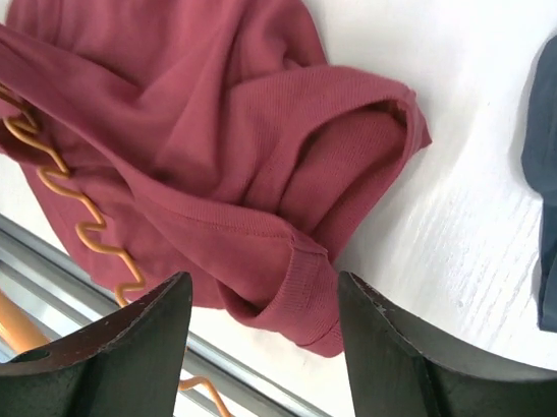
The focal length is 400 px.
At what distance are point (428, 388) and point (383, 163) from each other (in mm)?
158

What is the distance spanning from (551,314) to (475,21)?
0.154m

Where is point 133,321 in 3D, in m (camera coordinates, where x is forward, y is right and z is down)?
(0.092, -0.034, 0.027)

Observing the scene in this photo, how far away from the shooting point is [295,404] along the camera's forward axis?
25.9 cm

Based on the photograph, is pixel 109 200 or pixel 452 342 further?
pixel 109 200

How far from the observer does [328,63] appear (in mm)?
237

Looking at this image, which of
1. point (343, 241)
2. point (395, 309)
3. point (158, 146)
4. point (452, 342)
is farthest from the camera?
point (158, 146)

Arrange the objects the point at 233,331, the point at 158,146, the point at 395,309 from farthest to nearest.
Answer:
the point at 233,331
the point at 158,146
the point at 395,309

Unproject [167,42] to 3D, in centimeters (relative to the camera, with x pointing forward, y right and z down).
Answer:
(25.3, -7.0, -10.5)

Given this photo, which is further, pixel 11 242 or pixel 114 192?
pixel 11 242

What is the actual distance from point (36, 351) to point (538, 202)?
224 millimetres

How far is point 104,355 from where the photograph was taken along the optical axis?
0.071 metres

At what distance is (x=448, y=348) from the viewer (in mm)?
79

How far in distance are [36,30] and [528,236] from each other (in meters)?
0.348

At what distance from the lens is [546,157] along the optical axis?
178 mm

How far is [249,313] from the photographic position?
22.9 cm

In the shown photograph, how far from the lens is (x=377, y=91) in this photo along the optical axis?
18.8 cm

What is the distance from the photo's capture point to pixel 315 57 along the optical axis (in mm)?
232

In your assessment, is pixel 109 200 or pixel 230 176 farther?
pixel 109 200

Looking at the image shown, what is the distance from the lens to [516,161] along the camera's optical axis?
0.679 ft

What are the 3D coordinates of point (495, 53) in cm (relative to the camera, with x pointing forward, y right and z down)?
(20.7, 11.1, -8.0)

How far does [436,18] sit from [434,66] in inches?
0.98

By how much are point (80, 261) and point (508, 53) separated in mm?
306
